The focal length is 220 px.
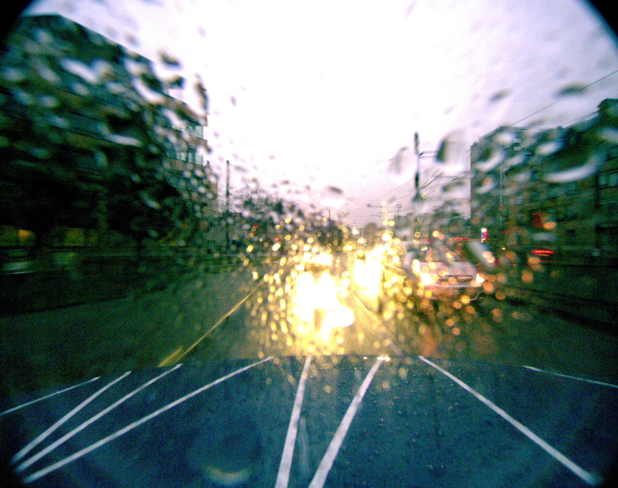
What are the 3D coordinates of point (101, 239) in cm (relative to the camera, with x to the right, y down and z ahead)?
(-2031, -71, 2112)

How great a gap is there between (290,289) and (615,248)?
41414mm

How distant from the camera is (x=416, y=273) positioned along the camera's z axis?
581 centimetres

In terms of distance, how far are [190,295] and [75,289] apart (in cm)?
445

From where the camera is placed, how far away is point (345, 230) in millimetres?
59914

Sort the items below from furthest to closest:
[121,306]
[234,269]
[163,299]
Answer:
[234,269], [163,299], [121,306]

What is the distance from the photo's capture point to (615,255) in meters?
25.9

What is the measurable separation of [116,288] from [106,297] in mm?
2150

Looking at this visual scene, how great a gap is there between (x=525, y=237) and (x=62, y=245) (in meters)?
61.1

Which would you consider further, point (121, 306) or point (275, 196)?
point (275, 196)

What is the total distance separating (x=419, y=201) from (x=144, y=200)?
1923 centimetres

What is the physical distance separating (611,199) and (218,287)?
44720 millimetres

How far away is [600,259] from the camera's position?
23.0m

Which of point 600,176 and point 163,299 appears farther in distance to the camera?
point 600,176

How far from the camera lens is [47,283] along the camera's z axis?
887 centimetres

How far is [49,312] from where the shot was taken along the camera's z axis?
505 cm

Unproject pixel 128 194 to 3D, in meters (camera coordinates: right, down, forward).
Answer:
(-12.99, -3.72, 15.53)

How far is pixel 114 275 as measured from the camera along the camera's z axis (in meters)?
11.1

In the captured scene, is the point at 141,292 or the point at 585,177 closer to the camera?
the point at 141,292

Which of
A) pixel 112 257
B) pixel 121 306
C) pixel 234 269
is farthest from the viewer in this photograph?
pixel 112 257

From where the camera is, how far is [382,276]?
25.7 feet

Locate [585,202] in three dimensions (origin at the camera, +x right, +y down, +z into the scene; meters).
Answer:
(36.46, -5.80, 28.71)

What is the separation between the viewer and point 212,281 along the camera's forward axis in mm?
9952
